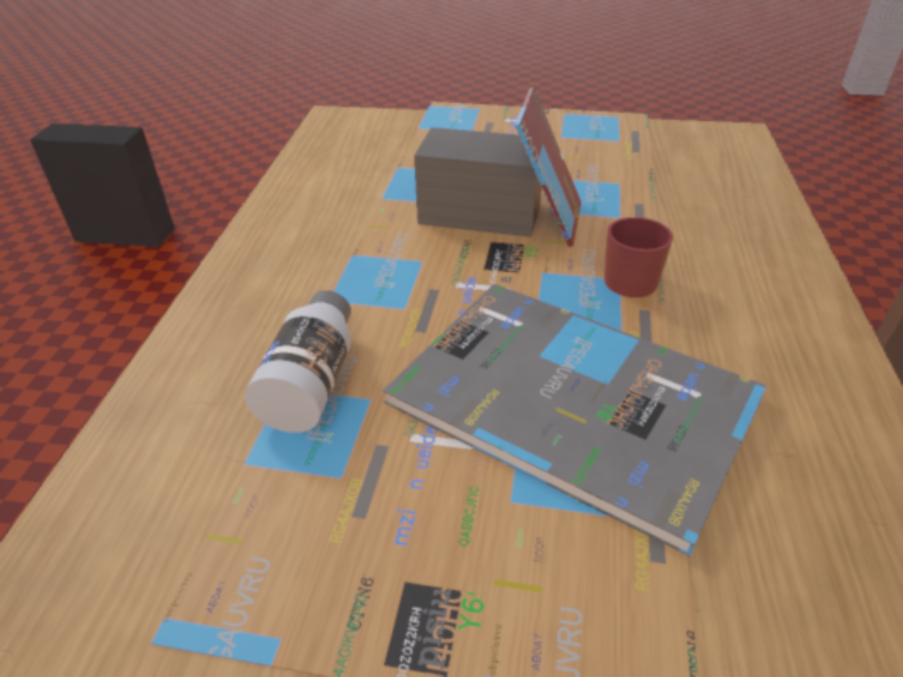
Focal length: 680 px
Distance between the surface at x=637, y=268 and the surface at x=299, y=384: 10.2 inches
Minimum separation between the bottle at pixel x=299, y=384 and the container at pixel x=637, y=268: 7.7 inches
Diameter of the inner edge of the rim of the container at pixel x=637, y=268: 1.7 inches
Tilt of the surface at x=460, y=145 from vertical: 90 deg
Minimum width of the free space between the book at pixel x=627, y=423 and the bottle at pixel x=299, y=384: 1.2 inches
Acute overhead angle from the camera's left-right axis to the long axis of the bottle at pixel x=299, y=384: 80 deg
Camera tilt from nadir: 49 deg
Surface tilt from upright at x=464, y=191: 0 deg
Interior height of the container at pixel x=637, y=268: 1.6 inches
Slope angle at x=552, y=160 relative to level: 64 deg
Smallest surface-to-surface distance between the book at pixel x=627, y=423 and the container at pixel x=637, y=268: 2.0 inches
